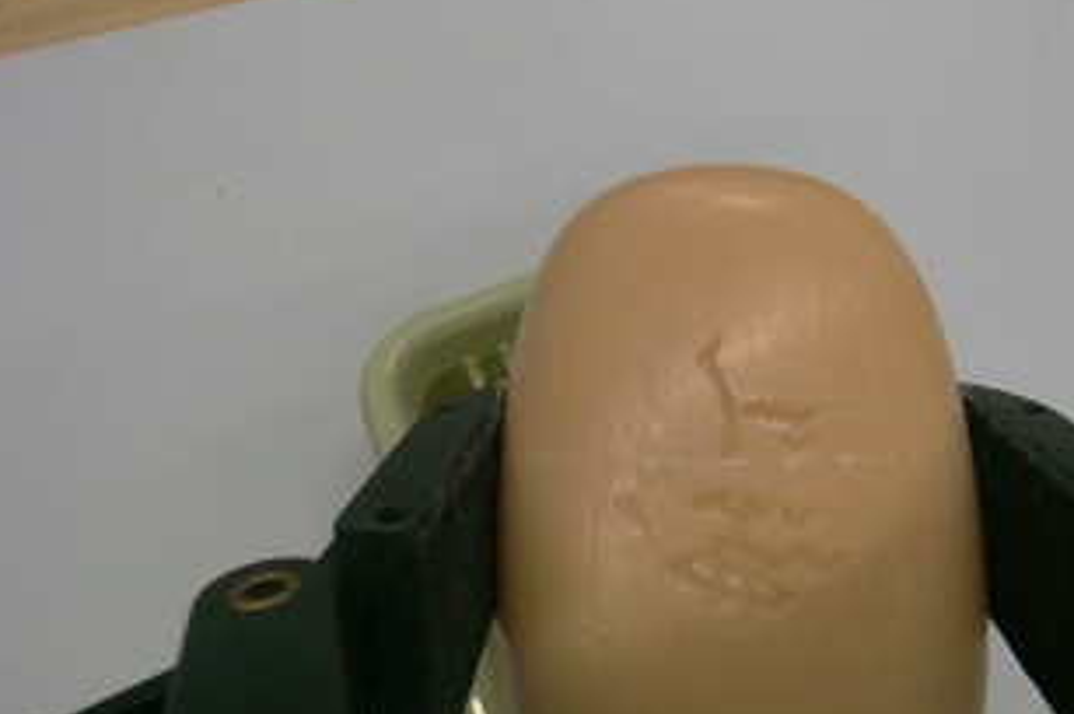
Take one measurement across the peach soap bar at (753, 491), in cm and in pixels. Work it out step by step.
Physical span ≈ 5.2 cm
Edge pixels: (505, 491), (974, 491)
Span in the image = 974 - 505 = 469 px
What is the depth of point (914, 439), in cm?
8.1
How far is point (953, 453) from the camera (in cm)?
8.4
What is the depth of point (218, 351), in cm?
19.9
